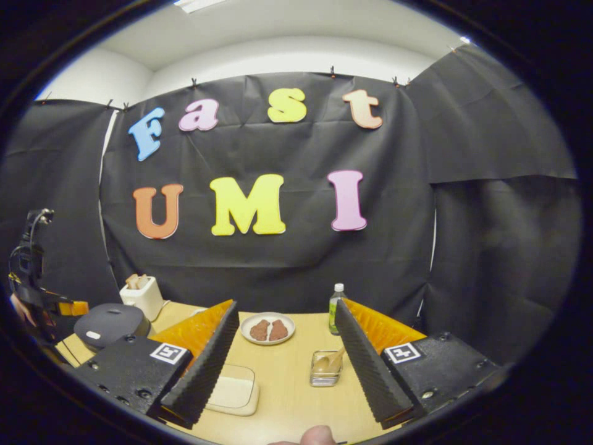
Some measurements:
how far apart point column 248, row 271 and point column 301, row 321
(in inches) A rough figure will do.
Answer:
14
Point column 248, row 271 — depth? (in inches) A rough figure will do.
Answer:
35
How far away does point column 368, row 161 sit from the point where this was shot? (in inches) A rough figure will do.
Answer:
35
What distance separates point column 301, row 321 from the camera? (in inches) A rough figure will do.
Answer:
28
